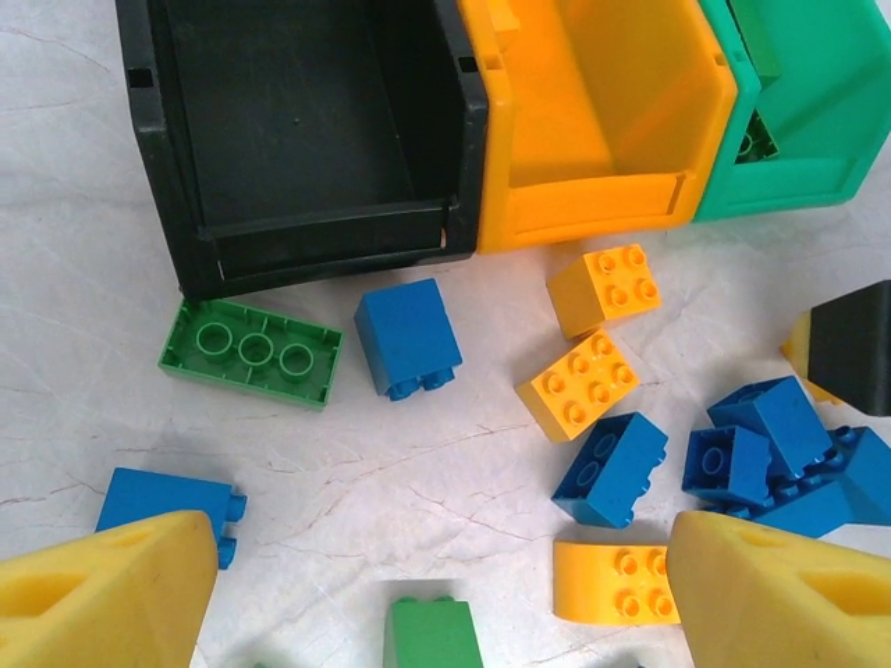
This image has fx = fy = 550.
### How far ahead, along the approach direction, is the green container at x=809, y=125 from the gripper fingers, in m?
approx. 0.275m

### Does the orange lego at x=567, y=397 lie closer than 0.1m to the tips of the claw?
no

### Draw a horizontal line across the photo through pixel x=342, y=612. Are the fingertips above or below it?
above

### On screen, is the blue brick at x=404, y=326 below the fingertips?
no

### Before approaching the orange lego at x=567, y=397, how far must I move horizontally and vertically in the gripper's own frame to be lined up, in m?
right: 0.058m, then down: 0.061m

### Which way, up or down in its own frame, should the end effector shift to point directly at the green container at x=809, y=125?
up

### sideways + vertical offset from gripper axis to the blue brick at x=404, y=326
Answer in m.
left: 0.014m, then down: 0.021m

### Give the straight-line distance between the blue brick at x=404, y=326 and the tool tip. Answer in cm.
approx. 13.5cm

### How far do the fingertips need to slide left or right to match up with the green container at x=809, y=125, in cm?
right: 22.1cm

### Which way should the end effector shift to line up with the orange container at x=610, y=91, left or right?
right

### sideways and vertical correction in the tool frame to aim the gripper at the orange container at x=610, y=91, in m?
right: 0.096m, then up: 0.062m

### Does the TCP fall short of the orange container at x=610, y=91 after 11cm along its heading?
yes

